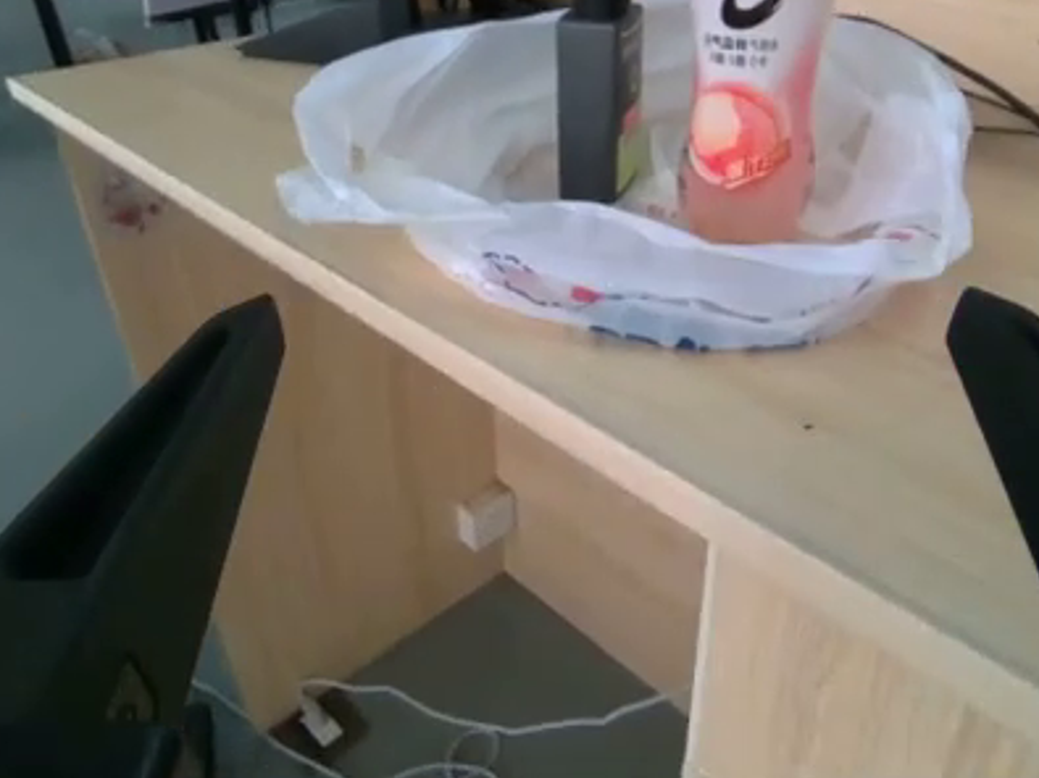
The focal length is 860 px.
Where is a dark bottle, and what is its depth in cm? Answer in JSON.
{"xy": [598, 95], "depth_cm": 47.2}
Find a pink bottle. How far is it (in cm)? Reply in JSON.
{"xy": [756, 64], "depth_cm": 39.1}
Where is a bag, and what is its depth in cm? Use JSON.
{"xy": [877, 195], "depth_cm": 41.3}
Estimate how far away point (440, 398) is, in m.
1.285
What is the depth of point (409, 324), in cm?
41.6
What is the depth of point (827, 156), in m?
0.458
